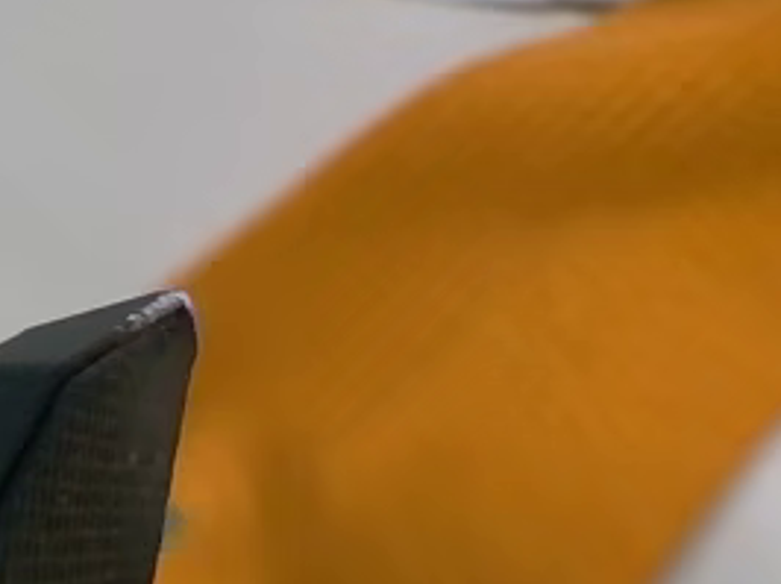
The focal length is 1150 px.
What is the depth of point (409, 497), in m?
0.15
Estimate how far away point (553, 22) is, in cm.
21.1
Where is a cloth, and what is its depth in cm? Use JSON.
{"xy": [503, 347], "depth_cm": 16.8}
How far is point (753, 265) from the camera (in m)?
0.18
